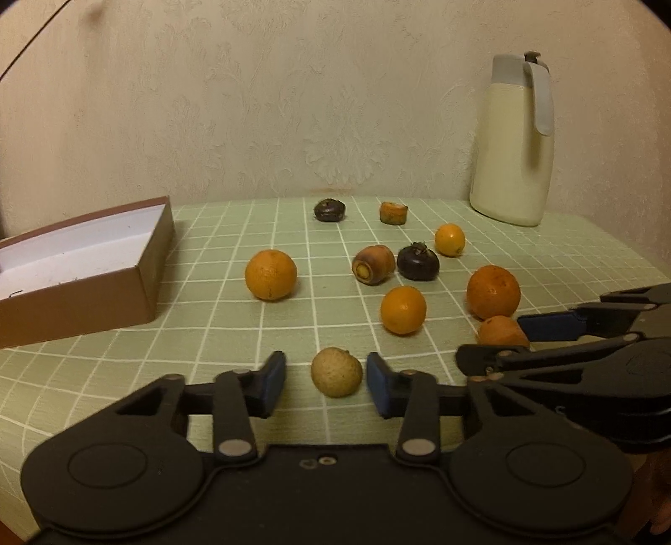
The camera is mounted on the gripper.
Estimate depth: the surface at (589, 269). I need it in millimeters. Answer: Looks like 301 millimeters.
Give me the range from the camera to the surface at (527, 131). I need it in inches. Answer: The camera is 13.3 inches from the surface at (527, 131).
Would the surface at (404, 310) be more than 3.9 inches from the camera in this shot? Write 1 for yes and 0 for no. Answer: 1
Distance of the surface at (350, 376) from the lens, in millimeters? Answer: Estimated at 151 millimeters.
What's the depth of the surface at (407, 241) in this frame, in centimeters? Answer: Roughly 34.4 centimeters.
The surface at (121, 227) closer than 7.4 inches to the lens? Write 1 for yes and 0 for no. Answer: 0
